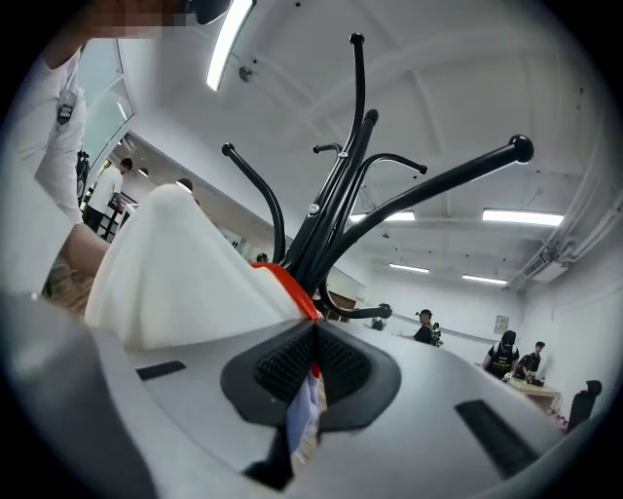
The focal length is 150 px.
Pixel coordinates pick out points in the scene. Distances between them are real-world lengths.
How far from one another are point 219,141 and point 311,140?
68.87 inches

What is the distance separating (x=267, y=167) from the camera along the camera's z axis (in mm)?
2878

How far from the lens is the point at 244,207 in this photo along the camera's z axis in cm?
271.4

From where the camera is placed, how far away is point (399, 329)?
4.16 meters

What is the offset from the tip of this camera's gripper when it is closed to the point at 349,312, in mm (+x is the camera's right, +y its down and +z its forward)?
(50, 26, 70)

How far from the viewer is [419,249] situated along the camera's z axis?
3.73 metres

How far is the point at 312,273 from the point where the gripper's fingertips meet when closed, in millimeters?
47

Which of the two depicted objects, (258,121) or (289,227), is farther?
(289,227)

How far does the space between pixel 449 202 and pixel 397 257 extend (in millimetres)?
2885

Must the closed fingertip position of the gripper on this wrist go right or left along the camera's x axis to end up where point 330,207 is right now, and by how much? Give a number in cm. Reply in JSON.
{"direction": "right", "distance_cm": 2.3}

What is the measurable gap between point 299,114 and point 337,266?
3930 millimetres

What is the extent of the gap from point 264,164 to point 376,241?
12.298ft

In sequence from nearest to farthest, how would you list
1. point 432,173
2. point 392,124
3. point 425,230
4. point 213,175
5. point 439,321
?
point 392,124 < point 432,173 < point 213,175 < point 425,230 < point 439,321

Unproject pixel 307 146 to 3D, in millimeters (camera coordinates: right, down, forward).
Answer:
(-171, -1970, 2501)

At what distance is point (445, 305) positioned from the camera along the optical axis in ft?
11.60

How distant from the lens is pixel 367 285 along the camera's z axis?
563.5 centimetres

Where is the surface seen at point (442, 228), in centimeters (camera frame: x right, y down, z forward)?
(268.4, -44.7, 257.1)

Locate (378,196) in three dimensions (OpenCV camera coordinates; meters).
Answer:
(1.308, -1.120, 2.889)

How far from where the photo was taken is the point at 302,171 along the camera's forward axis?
10.227ft

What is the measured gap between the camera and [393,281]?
4971 millimetres

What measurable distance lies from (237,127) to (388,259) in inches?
227.63

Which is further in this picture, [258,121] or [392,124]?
[258,121]

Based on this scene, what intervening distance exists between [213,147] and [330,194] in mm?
3355

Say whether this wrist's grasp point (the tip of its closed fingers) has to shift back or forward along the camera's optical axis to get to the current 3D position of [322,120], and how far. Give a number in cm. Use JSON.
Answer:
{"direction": "forward", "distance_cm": 184.2}

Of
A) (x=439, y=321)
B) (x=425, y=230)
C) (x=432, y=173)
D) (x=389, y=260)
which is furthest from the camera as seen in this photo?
(x=389, y=260)

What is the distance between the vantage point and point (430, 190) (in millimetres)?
91

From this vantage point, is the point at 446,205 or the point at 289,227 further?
the point at 289,227
